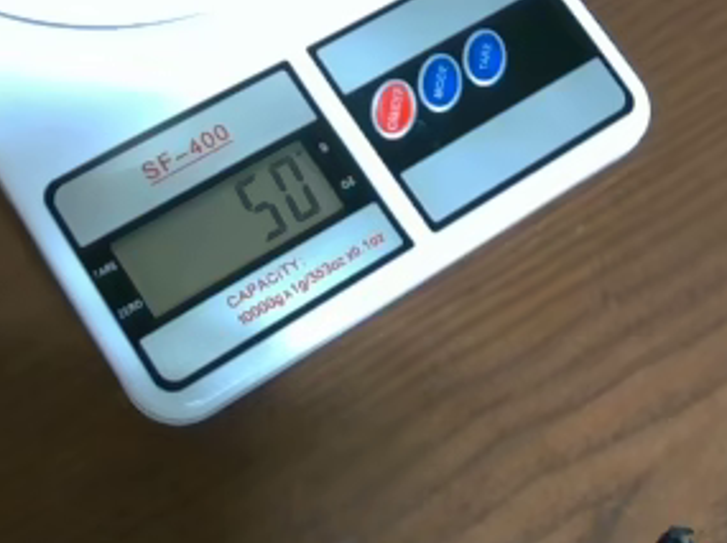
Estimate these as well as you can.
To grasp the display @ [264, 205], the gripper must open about 1.9 centimetres.
